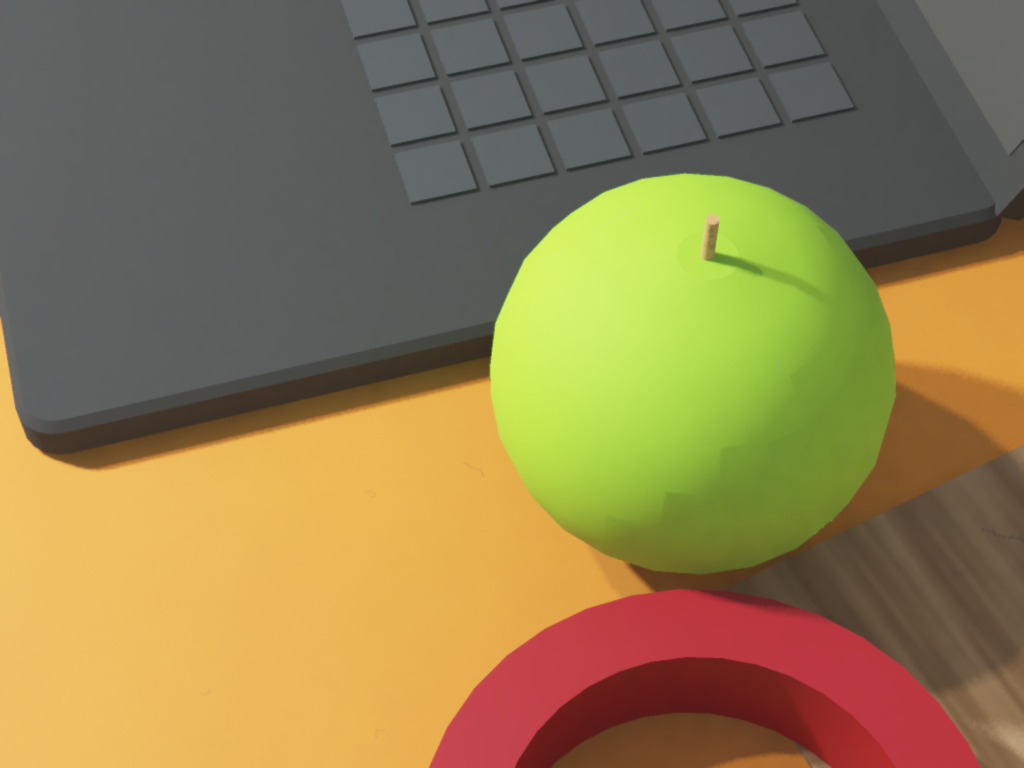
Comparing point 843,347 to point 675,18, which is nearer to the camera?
point 843,347

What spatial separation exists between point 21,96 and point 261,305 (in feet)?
0.298

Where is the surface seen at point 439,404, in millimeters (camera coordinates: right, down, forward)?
(-16, 5, 408)

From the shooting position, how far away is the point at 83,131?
1.443ft

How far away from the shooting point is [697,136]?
0.438 metres

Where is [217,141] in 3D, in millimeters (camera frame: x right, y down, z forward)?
(-71, -58, 438)

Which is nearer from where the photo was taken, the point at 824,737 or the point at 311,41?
the point at 824,737

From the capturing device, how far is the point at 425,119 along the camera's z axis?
0.441 meters

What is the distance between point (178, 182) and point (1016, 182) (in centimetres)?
19.5

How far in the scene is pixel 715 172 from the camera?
0.433 metres

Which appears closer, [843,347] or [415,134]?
[843,347]

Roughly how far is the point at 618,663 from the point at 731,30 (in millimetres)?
186

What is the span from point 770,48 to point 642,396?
0.159m

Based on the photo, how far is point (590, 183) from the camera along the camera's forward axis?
1.413 ft

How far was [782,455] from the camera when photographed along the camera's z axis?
0.332 metres

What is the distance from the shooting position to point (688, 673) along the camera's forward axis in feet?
1.146

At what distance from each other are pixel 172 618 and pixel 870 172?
0.192 m

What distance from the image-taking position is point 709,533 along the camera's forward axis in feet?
1.112

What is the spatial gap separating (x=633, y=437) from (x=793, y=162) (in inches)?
5.10

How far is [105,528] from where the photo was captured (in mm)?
389

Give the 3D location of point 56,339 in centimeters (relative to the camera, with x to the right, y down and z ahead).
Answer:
(-10.0, -1.0, 40.4)
